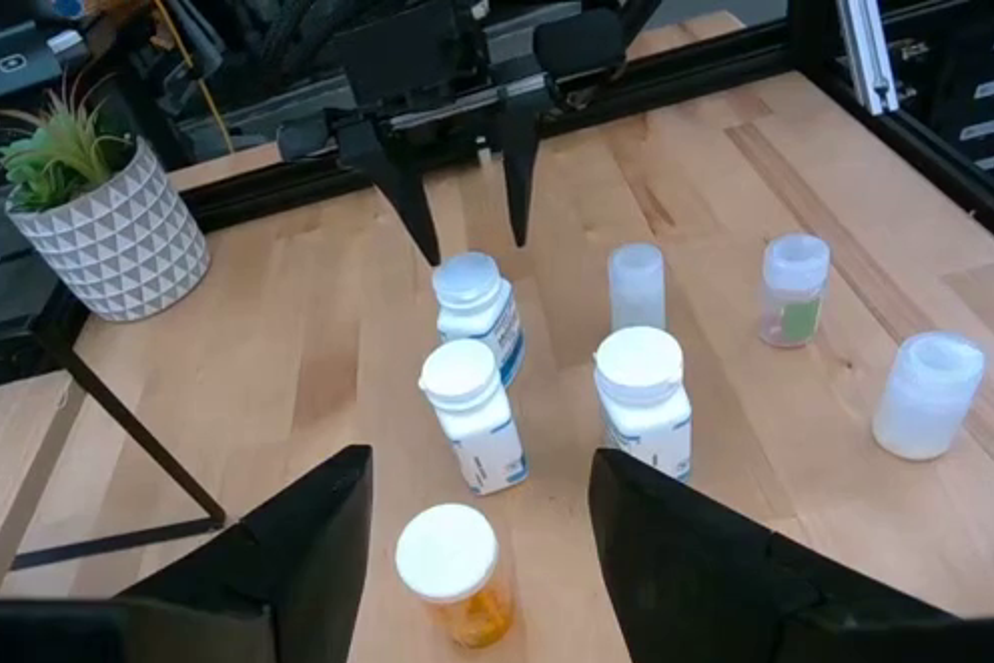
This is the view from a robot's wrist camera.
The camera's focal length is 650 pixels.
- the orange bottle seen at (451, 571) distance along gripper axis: 0.14 metres
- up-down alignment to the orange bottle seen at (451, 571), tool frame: Down 0.12 metres
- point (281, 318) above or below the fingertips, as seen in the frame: Above
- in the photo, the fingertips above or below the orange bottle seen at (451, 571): Above
